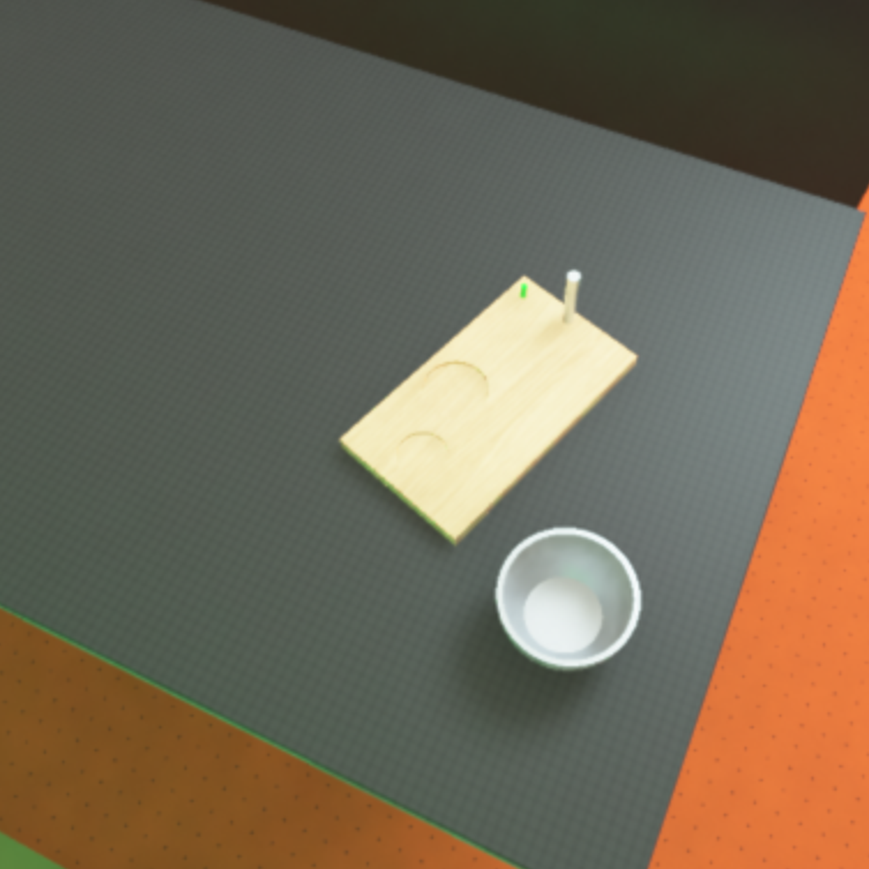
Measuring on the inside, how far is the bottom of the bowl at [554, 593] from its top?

1.7 in

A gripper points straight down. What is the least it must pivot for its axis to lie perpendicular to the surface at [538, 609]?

1°

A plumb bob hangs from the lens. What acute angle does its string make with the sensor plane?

61°

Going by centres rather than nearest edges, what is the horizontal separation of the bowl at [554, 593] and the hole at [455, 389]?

7.9 in

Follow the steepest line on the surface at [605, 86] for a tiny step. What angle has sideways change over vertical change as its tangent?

0°

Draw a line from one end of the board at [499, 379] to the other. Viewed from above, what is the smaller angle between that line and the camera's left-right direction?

46°

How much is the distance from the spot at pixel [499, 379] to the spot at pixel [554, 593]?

7.2 in

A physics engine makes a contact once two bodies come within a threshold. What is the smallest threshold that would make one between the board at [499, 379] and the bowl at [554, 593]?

2.0 in

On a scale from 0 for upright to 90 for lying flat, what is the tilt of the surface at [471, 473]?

90°

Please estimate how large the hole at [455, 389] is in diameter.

2.1 in

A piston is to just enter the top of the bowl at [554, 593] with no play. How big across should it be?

3.5 in

